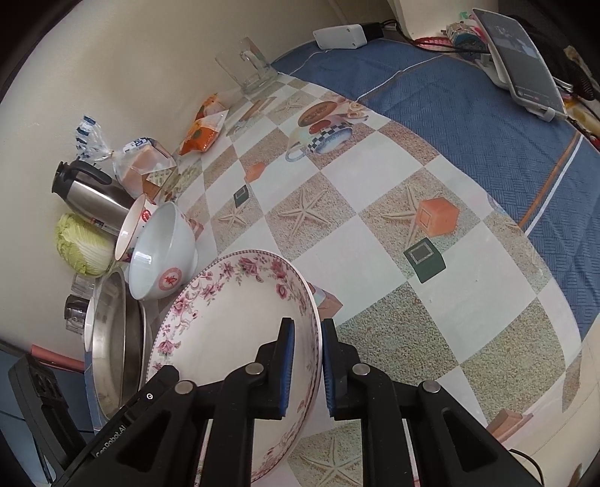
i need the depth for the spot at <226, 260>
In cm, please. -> Approx. 18.9 centimetres.
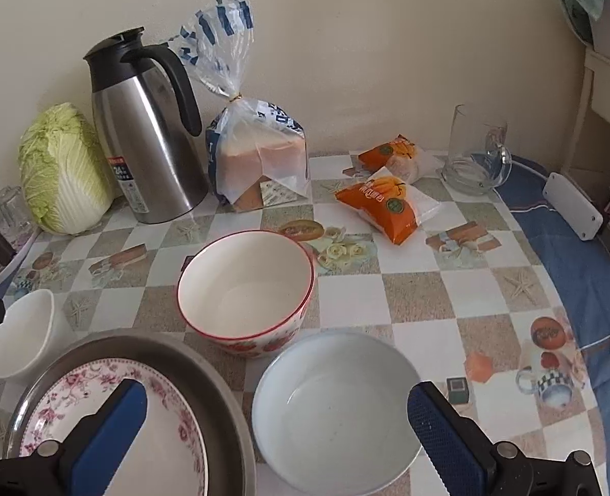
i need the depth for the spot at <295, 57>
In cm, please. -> Approx. 40.8 centimetres.
